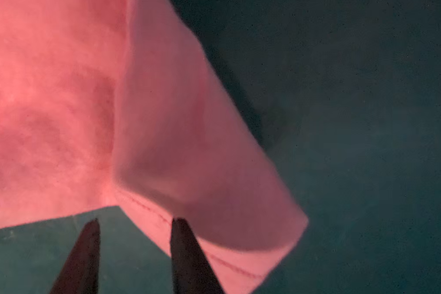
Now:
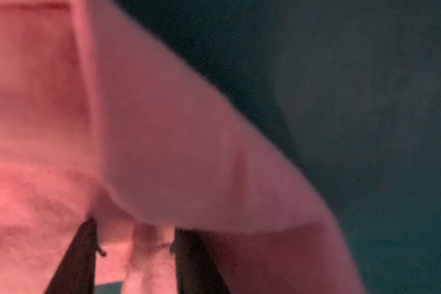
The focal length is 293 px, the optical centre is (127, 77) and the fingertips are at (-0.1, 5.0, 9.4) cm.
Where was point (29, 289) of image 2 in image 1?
[49, 210]
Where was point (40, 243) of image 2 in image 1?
[58, 176]
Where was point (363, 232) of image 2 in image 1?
[292, 164]
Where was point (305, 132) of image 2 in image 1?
[245, 84]
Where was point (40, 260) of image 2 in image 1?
[57, 189]
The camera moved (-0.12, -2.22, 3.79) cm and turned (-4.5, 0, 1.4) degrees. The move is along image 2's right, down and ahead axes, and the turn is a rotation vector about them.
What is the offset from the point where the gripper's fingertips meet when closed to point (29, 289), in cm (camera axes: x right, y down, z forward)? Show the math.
Match in image 1: (49, 210)
Lens distortion: small
Without the rotation = (49, 210) rotated by (4.5, 0, -1.4) degrees = (54, 185)
Disparity in y = 185 - 289 = -104 px
Pixels from centre = 185 - 77 = 108 px
Depth = (focal length * move down - pixels from centre * move ahead) / disparity = (293 * (-2.22) - 108 * 3.79) / (-104) = (-650.46 - 409.32) / (-104) = -1059.78 / (-104) = 10.2 cm
Right of the camera ≈ -3.4 cm
Down from the camera ≈ 7.0 cm
Offset = (right, down, depth) - fingertips = (-3.4, 7.0, 10.2) - (-0.1, 5.0, 9.4) = (-3.3, 2.0, 0.8) cm
Between the fingers? no
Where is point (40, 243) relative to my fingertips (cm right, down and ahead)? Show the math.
Match in image 1: (58, 176)
Lens distortion: small
Without the rotation = (58, 176) rotated by (4.5, 0, -1.4) degrees = (62, 153)
Disparity in y = 153 - 243 = -90 px
Pixels from centre = 153 - 77 = 76 px
Depth = (focal length * move down - pixels from centre * move ahead) / disparity = (293 * (-2.22) - 76 * 3.79) / (-90) = (-650.46 - 288.04) / (-90) = -938.5 / (-90) = 10.4 cm
Right of the camera ≈ -3.1 cm
Down from the camera ≈ 5.6 cm
Offset = (right, down, depth) - fingertips = (-3.1, 5.6, 10.4) - (-0.1, 5.0, 9.4) = (-3.0, 0.6, 1.0) cm
Between the fingers? maybe
